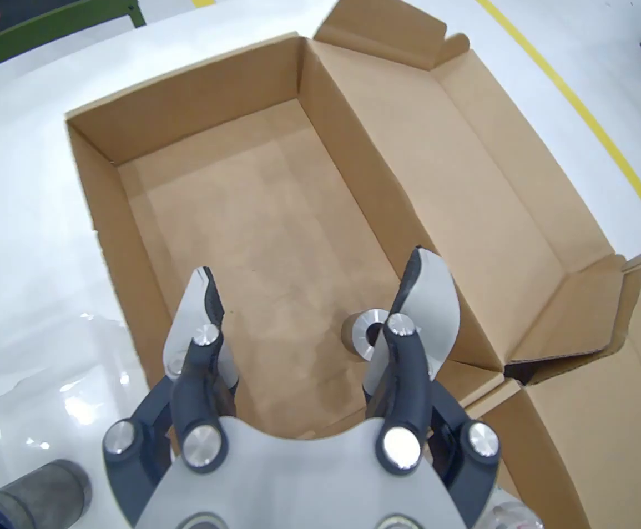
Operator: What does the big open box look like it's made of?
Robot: Brown cardboard
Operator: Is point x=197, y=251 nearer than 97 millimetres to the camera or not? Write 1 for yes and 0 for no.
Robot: 0
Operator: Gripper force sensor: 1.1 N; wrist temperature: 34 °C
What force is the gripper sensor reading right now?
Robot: The gripper force sensor reads 1.1 N.
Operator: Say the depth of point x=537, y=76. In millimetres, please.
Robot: 1240 millimetres
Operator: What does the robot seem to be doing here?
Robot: It seems to be picking up a metal part from a box or placing one into it.
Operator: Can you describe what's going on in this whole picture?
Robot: A two-fingered robot gripper reaches down over an open brown cardboard box on a shiny white surface. A small silver ring-shaped metal part is inside the box, near the right finger. Part of another cardboard box is visible at the right, and a grey cylindrical object is at the lower left.
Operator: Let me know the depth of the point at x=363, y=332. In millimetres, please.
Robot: 190 millimetres
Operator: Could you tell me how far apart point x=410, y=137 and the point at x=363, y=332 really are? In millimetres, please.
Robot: 175 millimetres
